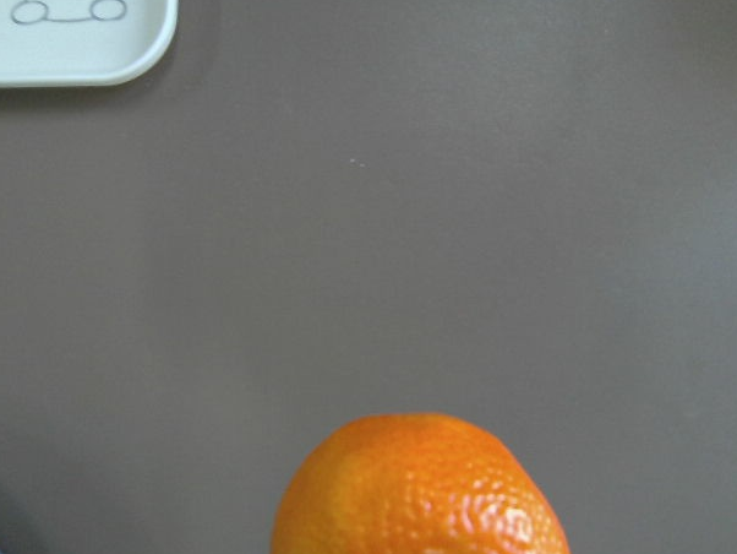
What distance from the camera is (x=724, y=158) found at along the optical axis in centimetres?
25.1

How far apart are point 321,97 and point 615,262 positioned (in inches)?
6.16

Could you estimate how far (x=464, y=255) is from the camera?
260 mm

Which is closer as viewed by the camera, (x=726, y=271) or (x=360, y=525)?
(x=360, y=525)

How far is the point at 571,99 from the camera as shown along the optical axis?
0.260m

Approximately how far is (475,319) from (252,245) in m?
0.111

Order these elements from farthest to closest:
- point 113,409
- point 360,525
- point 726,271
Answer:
point 113,409 > point 726,271 > point 360,525

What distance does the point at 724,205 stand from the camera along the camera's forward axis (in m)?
0.249

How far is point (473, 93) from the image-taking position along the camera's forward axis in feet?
0.871

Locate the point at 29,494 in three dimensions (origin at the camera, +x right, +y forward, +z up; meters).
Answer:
(-0.163, 0.271, -0.105)

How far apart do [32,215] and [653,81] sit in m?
0.306

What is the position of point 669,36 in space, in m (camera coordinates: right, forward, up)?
(0.136, 0.258, 0.109)

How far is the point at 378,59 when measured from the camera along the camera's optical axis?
0.272 m

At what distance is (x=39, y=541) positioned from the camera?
10.55 inches

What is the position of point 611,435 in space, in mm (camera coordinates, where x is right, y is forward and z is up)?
(105, 245, -68)

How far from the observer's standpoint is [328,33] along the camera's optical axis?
0.276 m

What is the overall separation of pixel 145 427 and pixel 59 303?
7.6cm

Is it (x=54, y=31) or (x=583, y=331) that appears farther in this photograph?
(x=54, y=31)

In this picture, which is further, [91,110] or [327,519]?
[91,110]

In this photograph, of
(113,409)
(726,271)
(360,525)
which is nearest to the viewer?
(360,525)

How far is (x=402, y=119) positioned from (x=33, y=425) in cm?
23.2

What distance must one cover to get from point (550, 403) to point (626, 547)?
0.065 m

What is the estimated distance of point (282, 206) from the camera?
27.2 centimetres
